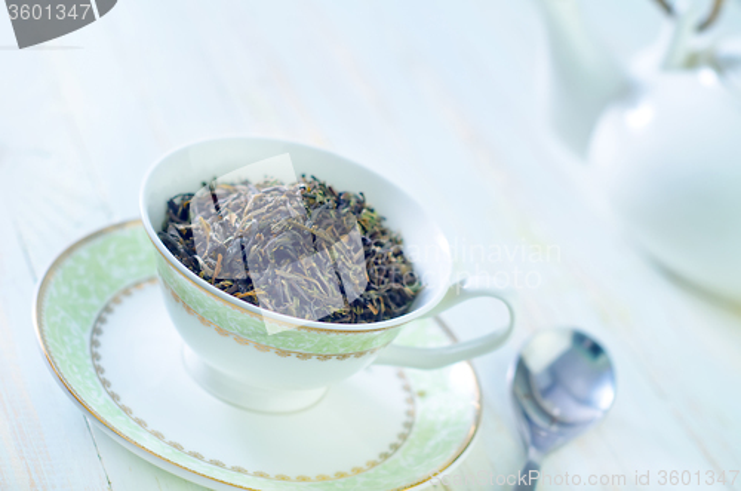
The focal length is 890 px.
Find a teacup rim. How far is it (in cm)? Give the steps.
Position in the image: (255, 307)
Opposite edges: (140, 189), (424, 313)
Size in the image = √((424 − 140)² + (313 − 189)²) = 310 px
Real size ≈ 8.9 cm
Distance from the camera = focal length × real size / size in the image = 890 × 8.9 / 310 = 25.6 cm
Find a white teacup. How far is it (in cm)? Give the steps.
Position in the image: (304, 343)
Opposite edges: (156, 248), (503, 343)
Size in the image = √((503 − 156)² + (343 − 248)²) = 360 px
Real size ≈ 11.4 cm
Distance from the camera = focal length × real size / size in the image = 890 × 11.4 / 360 = 28.2 cm
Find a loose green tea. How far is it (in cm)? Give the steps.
Position in the image: (292, 248)
Opposite edges: (168, 215), (420, 284)
Size in the image = √((420 − 168)² + (284 − 215)²) = 261 px
Real size ≈ 8.3 cm
Distance from the camera = focal length × real size / size in the image = 890 × 8.3 / 261 = 28.3 cm
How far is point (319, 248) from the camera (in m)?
0.281
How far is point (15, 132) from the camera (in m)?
0.381
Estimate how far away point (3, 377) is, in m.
0.282
